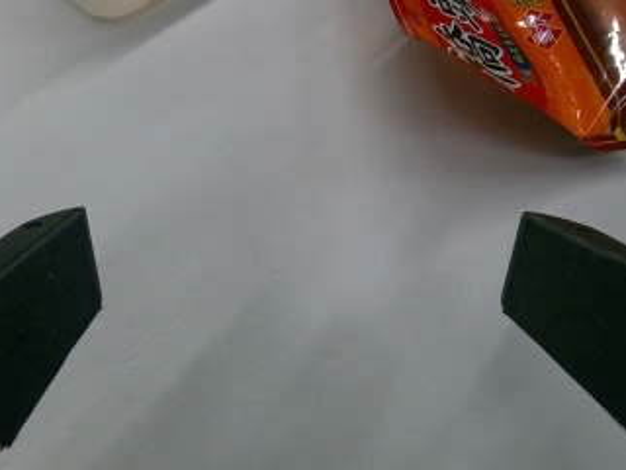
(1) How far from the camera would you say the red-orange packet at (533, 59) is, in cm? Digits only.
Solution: 15.4
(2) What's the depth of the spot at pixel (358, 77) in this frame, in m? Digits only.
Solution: 0.190
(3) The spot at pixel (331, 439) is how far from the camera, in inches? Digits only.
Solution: 4.5
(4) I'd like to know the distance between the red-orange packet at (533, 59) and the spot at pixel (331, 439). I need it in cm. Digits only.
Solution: 14.1
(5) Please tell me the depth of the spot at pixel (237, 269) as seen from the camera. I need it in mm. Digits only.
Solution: 142
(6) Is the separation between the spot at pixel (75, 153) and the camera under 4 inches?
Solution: no
